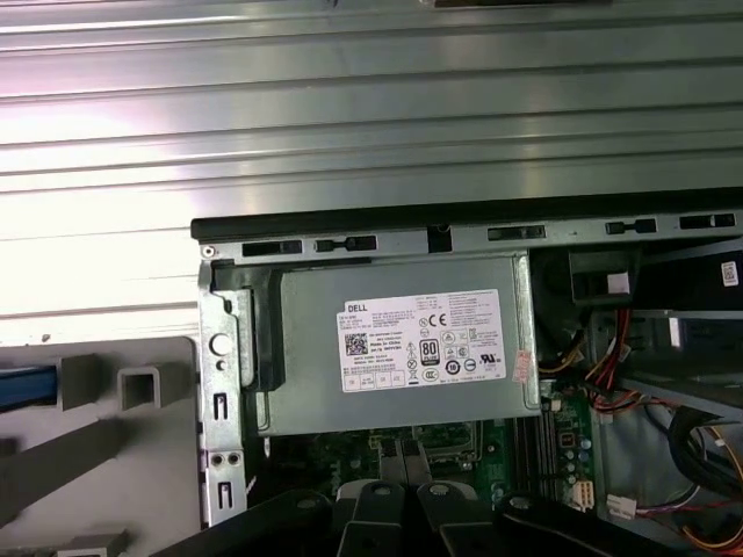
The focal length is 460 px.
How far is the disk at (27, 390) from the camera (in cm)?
31.1
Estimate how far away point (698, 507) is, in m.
0.35
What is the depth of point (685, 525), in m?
0.36
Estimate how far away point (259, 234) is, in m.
0.21
